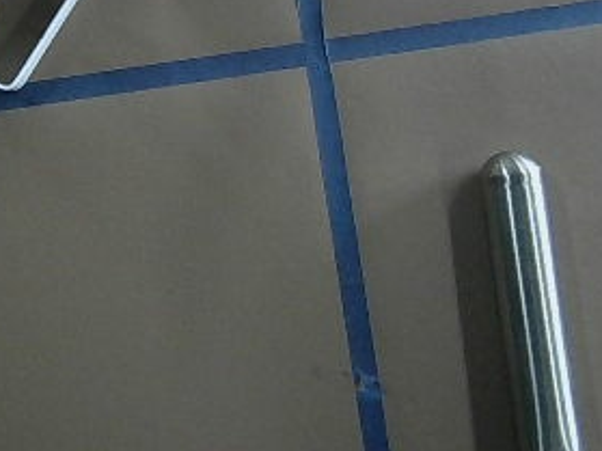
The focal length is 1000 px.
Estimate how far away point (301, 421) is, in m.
0.397
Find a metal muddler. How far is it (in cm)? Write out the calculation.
Pixel: (512, 180)
Opposite edges: (515, 377), (568, 369)
Span in pixels = √((568 − 515)² + (377 − 369)²) = 54 px
Real span ≈ 2.0 cm
Depth = focal length × real span ÷ span in pixels = 1000 × 2.0 ÷ 54 = 37.0 cm
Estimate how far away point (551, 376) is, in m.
0.380
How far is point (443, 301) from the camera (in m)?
0.399
